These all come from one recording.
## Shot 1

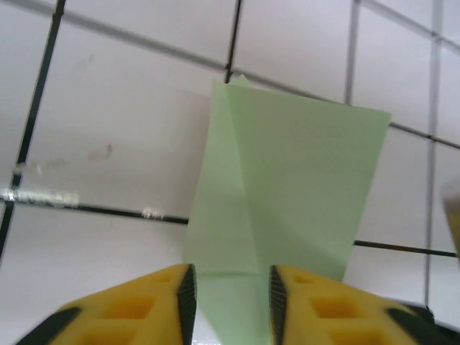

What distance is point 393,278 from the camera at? Around 8.8 inches
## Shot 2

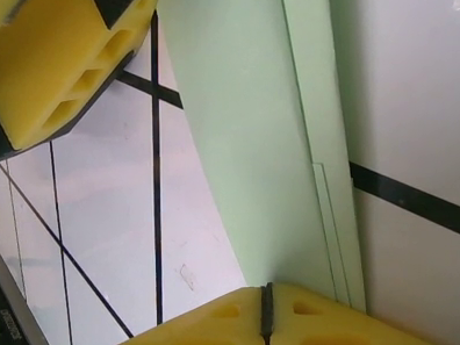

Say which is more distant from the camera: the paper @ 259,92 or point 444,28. The paper @ 259,92
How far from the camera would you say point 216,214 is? Around 4.4 inches
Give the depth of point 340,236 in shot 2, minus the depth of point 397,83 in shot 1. -6.5 inches
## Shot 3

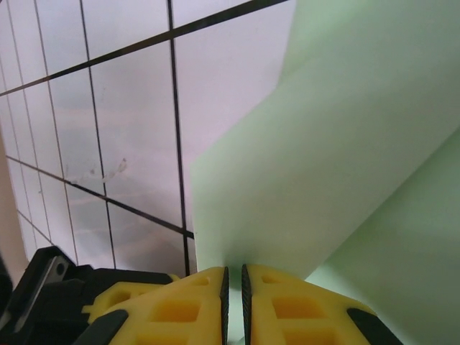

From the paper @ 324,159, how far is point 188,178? Around 2.8 inches
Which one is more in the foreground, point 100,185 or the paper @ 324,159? The paper @ 324,159
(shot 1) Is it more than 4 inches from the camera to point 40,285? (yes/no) Yes
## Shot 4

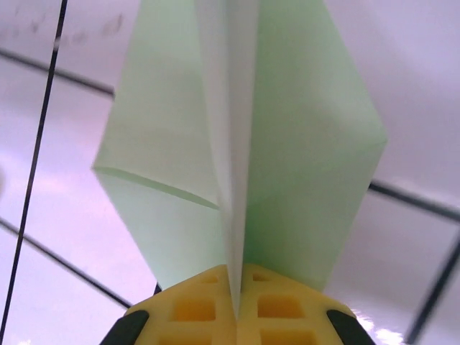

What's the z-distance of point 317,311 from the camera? Around 2.4 inches
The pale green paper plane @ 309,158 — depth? Around 3.9 inches
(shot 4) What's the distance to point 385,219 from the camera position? Around 3.9 inches
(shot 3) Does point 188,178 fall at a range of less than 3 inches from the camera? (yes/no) No
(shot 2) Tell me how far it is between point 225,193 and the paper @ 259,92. Around 1.1 inches
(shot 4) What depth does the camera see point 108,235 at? Around 5.8 inches
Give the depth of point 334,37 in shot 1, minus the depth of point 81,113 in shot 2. 3.5 inches
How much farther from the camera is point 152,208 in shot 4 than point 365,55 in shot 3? 1.3 inches
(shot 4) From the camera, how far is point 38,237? Around 6.6 inches
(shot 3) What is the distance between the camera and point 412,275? Around 3.2 inches
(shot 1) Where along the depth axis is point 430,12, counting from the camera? Around 10.5 inches
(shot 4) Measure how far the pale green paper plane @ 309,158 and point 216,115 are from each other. Around 1.5 inches
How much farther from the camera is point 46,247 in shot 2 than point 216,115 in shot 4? 6.1 inches
